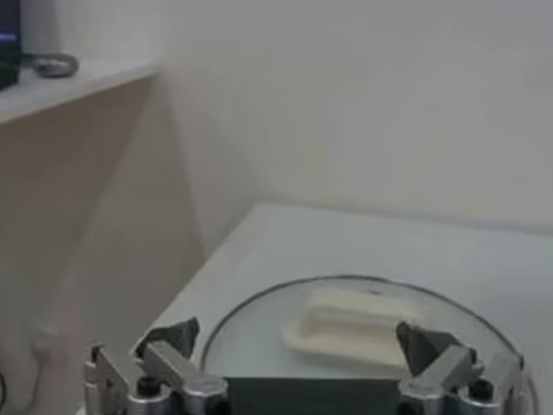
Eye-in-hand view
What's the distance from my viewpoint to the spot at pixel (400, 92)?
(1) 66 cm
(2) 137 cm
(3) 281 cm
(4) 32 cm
1

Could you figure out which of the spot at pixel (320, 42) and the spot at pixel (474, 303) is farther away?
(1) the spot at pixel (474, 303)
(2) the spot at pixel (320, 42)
2

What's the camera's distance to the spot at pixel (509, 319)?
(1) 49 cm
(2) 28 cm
1

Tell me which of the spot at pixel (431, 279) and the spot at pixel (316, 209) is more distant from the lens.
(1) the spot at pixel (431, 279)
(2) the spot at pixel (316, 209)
2

